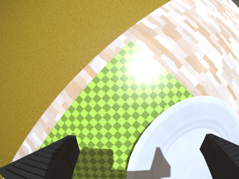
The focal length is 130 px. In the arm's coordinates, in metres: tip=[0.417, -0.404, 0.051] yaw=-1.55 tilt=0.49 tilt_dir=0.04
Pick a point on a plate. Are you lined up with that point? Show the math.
Plate: pixel (177, 153)
Spot straight below the gripper: (134, 126)
Gap right in the image ≈ 0.065 m
Gap up in the image ≈ -0.041 m
Image right, in the arm's axes = (cos(yaw), sin(yaw)) = (cos(-1.55), sin(-1.55)) = (0.021, -1.000)
Image up, in the arm's axes = (-sin(yaw), cos(yaw)) = (1.000, 0.021)
Move = gap right × image right + gap up × image up = 0.065 × (0.021, -1.000) + (-0.041) × (1.000, 0.021) = (-0.040, -0.066) m
Target = tip + move = (0.417, -0.404) + (-0.040, -0.066) = (0.377, -0.470) m
Distance to move = √((-0.040)² + (-0.066)²) = 0.077 m
Lined up (within 0.02 m)? 0.077 ≥ 0.02, so no
